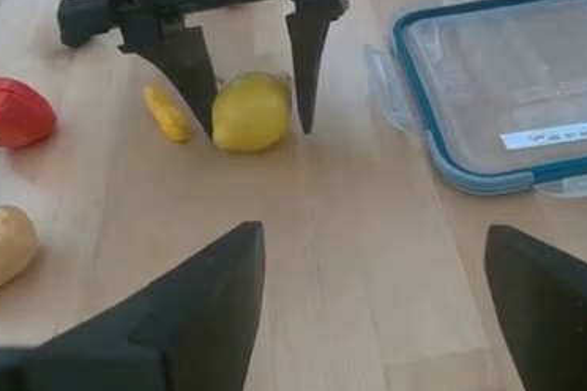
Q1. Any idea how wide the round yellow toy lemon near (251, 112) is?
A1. around 4.5 cm

